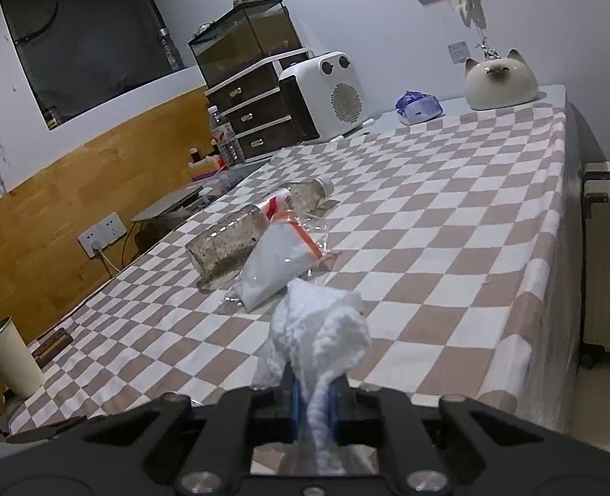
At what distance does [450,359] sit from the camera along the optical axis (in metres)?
0.224

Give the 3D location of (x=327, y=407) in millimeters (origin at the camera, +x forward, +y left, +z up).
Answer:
(103, -6, -45)

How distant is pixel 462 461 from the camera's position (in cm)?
6.4

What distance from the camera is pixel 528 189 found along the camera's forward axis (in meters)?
0.362

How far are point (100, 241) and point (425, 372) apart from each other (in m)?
1.254

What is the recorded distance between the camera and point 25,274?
1.003 metres

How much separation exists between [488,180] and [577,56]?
0.651 metres

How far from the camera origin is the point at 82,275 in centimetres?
114.7

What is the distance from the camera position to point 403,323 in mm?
275

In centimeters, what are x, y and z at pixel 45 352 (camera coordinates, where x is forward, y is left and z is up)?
(51.1, 43.0, -16.2)

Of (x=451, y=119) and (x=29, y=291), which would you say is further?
(x=29, y=291)

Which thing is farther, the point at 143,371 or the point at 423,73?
the point at 423,73

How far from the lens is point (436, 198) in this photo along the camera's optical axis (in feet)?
1.436

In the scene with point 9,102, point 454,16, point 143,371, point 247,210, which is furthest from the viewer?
point 9,102

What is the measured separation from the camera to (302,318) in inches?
4.82

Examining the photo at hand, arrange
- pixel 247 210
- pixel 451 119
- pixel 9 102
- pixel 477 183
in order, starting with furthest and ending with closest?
1. pixel 9 102
2. pixel 451 119
3. pixel 247 210
4. pixel 477 183

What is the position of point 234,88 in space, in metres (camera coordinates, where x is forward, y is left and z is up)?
(1.147, 0.228, 0.511)

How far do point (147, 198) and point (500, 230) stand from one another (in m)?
1.272

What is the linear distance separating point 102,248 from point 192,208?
39.9 cm

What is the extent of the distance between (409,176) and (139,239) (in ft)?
3.520

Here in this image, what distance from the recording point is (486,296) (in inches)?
10.18

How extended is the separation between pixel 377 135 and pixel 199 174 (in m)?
0.807

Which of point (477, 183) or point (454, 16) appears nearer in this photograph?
point (477, 183)
